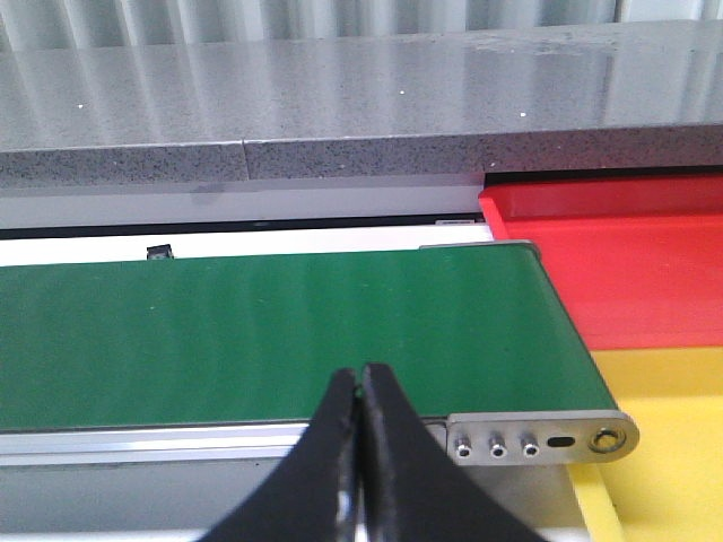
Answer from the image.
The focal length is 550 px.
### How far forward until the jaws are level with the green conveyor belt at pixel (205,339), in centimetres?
16.6 cm more.

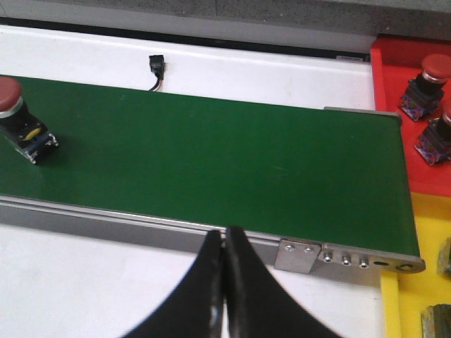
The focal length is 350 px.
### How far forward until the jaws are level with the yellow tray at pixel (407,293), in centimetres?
16.1 cm more.

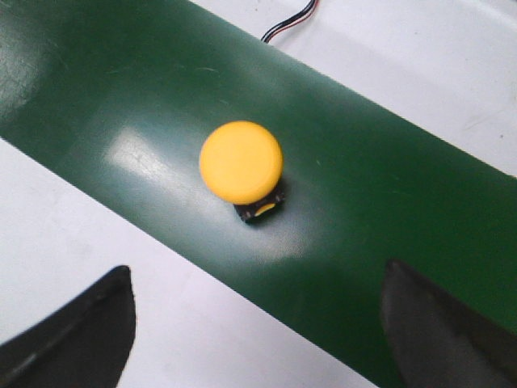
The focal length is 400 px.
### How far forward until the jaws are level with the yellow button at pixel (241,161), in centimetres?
6.9 cm more.

